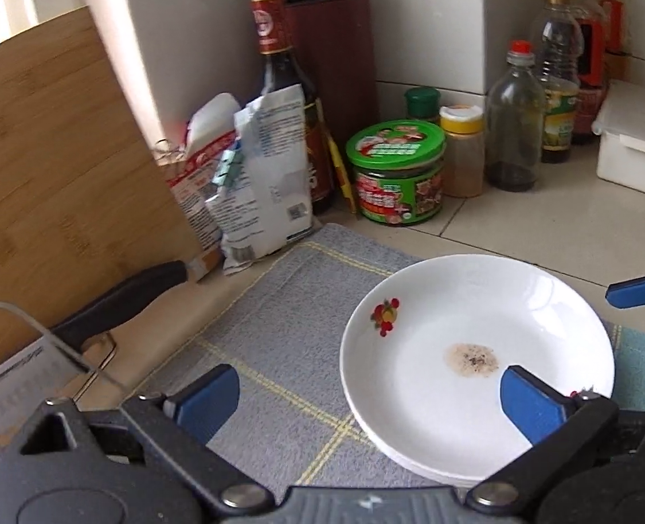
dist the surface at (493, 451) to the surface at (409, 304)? 13.1 cm
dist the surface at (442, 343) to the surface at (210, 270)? 25.1 cm
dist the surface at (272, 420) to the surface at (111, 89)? 29.8 cm
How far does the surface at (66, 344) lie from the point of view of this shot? 28.0 cm
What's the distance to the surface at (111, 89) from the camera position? 31.1 cm
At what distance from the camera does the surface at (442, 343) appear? 30.8 cm
